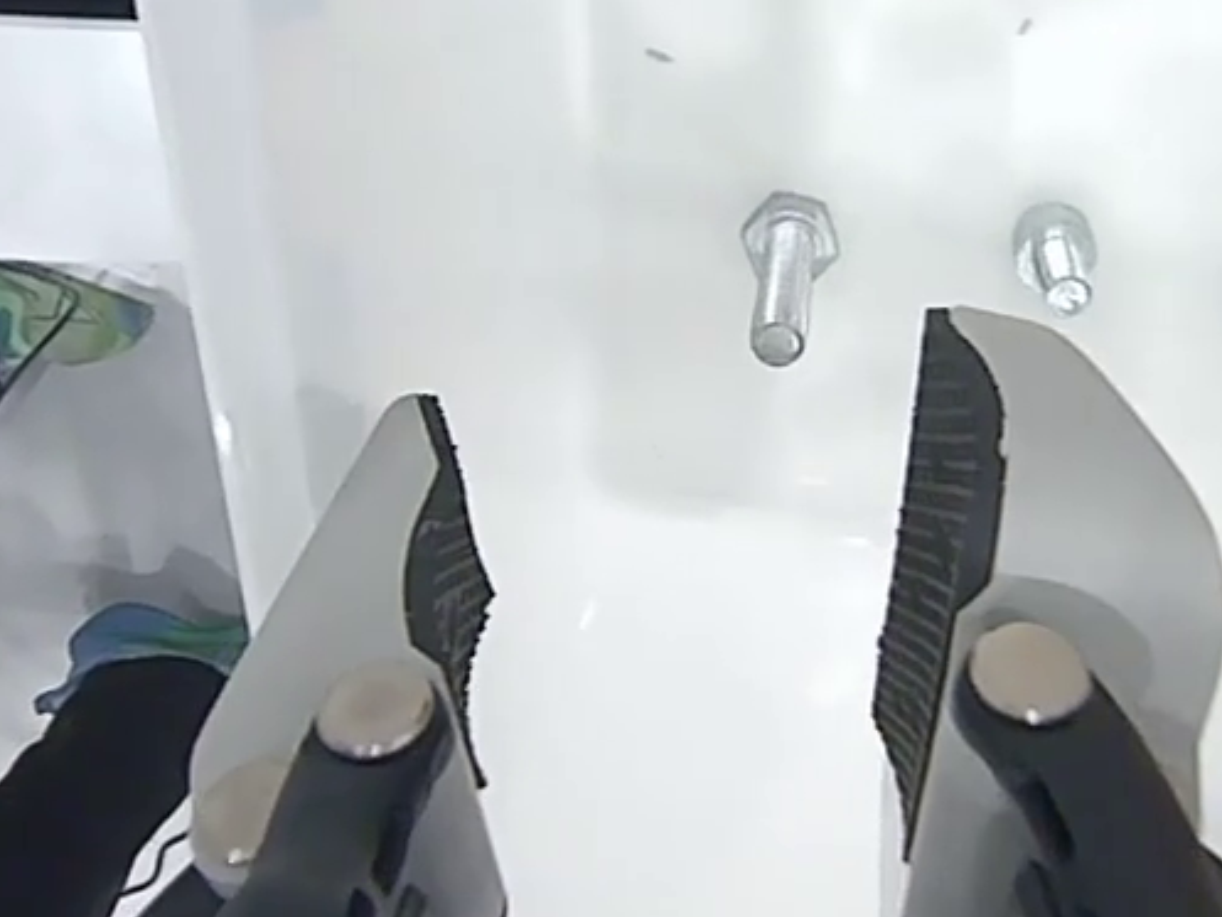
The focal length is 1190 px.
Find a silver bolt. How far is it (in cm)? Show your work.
Location: (785, 234)
Opposite edges: (785, 191), (799, 356)
Apparent span = √((799 − 785)² + (356 − 191)²) = 166 px
Actual span ≈ 2.7 cm
Depth = focal length × actual span / apparent span = 1190 × 2.7 / 166 = 19.4 cm
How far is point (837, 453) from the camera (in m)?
0.21
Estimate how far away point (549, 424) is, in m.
0.21
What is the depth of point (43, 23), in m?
0.53
